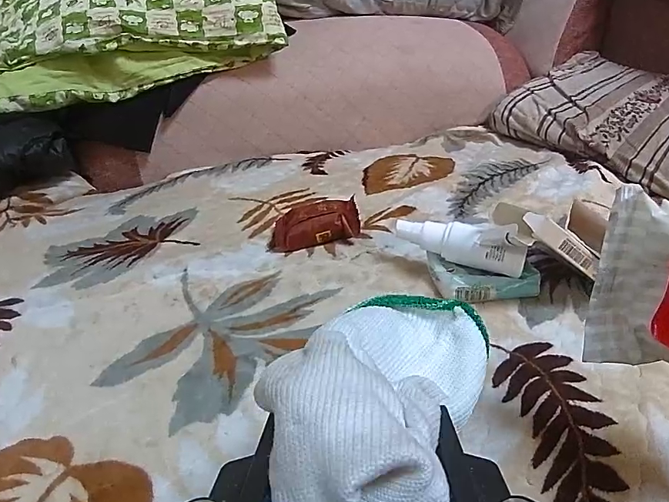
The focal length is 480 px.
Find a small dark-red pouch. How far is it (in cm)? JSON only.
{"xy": [317, 229], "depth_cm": 38.5}
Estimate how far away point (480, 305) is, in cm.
32.5
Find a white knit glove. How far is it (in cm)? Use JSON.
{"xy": [371, 426], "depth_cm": 8.3}
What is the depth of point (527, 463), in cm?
20.2
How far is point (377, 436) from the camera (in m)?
0.081
